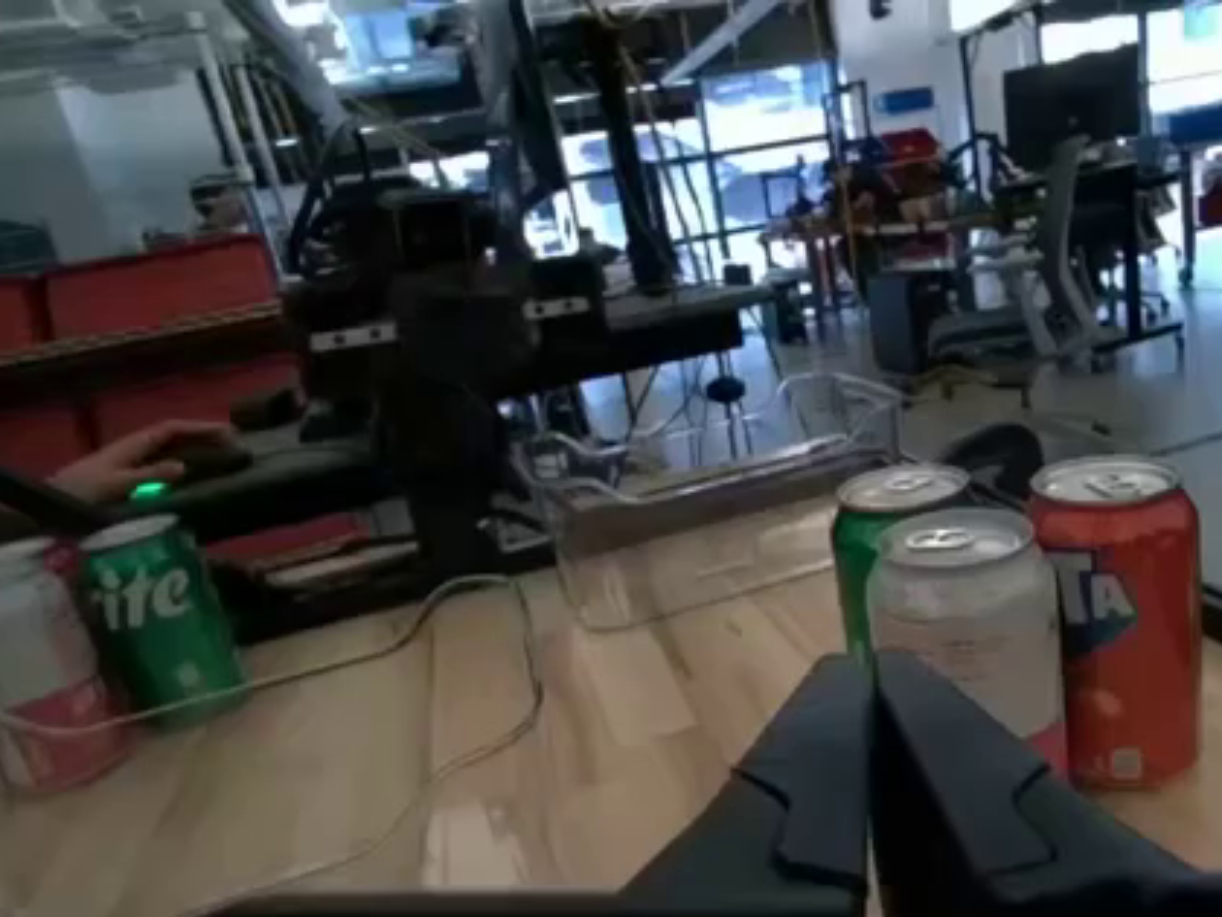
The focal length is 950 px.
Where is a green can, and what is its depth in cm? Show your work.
Position in the image: (170, 615)
Endpoints: (118, 524), (198, 712)
Size in pixels = √((198 − 118)² + (712 − 524)²) = 204 px
Actual size ≈ 12.3 cm
Distance = focal length × actual size ÷ size in pixels = 950 × 12.3 ÷ 204 = 57.3 cm
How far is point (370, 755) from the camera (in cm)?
51.3
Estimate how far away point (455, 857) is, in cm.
41.1
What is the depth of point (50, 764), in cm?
52.2
